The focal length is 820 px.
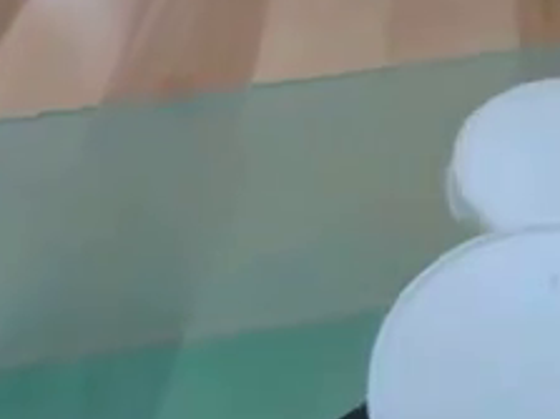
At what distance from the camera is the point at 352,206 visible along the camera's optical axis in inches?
9.21

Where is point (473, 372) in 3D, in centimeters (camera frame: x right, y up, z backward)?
(2.0, -1.7, -8.2)

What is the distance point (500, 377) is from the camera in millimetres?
81

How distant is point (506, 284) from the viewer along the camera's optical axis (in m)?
0.088

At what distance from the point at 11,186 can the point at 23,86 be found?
4.8 centimetres

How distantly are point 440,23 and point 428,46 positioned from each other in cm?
1.4

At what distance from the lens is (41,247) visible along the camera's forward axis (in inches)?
9.60

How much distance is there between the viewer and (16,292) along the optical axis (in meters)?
0.233

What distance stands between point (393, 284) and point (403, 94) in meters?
0.079

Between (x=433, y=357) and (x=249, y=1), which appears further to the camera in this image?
(x=249, y=1)

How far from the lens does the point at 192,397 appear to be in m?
0.200

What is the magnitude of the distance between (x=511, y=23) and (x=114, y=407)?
0.182 m

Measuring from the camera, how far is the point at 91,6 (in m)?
0.328

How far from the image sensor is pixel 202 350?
0.209 metres

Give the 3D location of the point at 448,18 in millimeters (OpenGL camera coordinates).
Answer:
(60, 68, -290)

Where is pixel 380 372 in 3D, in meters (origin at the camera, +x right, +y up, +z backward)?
(0.011, -0.017, -0.085)

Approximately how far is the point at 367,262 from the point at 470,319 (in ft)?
0.434

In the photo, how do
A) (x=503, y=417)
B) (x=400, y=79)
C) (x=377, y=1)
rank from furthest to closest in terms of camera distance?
(x=377, y=1)
(x=400, y=79)
(x=503, y=417)

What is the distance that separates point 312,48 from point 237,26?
0.031 m

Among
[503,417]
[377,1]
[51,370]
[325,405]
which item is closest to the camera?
[503,417]

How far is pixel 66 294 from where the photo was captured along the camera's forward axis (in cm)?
23.0

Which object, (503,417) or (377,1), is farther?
(377,1)
